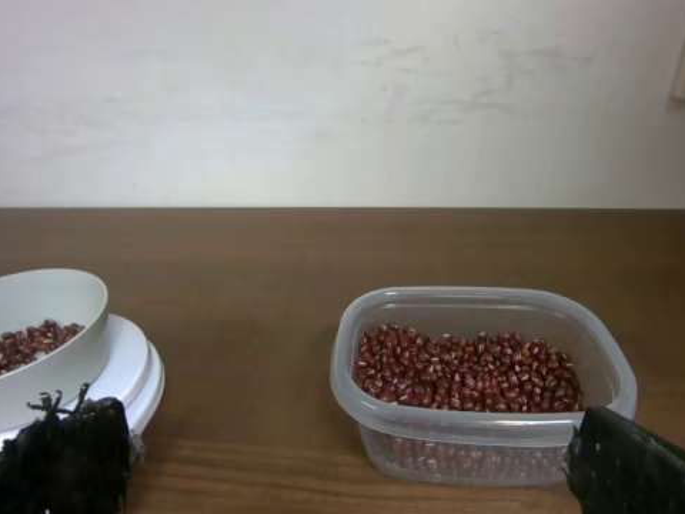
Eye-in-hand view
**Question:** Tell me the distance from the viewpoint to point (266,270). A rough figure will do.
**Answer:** 20 inches

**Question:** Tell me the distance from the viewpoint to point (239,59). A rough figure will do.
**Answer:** 22 inches

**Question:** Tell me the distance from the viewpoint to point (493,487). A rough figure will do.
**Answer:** 10 inches

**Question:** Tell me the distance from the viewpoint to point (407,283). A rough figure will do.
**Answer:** 18 inches

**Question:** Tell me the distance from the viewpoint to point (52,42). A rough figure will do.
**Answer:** 22 inches

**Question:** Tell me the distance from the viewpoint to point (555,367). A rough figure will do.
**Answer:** 11 inches

